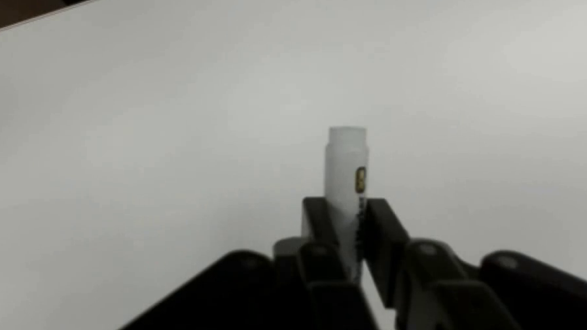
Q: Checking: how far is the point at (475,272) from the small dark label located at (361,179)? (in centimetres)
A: 4.8 centimetres
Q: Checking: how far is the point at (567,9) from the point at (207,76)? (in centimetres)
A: 26.4 centimetres
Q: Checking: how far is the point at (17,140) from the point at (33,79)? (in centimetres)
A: 4.2 centimetres
